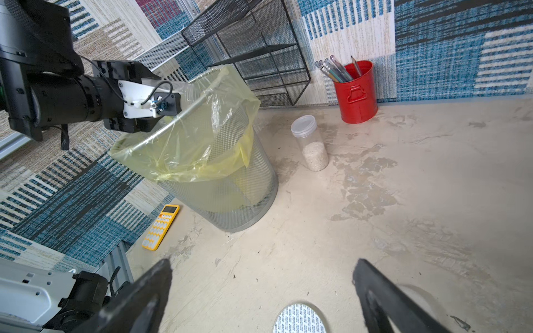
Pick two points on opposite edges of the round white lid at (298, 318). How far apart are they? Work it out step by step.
Physical size ≈ 6.7 cm
Edge pixels: (277, 318), (320, 318)
Apparent size = 320 − 277 = 43 px
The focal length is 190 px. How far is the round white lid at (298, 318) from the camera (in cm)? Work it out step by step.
Depth = focal length × physical size ÷ apparent size = 190 × 6.7 ÷ 43 = 29.6 cm
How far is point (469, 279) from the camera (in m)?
0.231
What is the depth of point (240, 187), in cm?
38.2
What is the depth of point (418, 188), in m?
0.325
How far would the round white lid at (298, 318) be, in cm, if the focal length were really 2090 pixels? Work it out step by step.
Depth = focal length × physical size ÷ apparent size = 2090 × 6.7 ÷ 43 = 325.7 cm
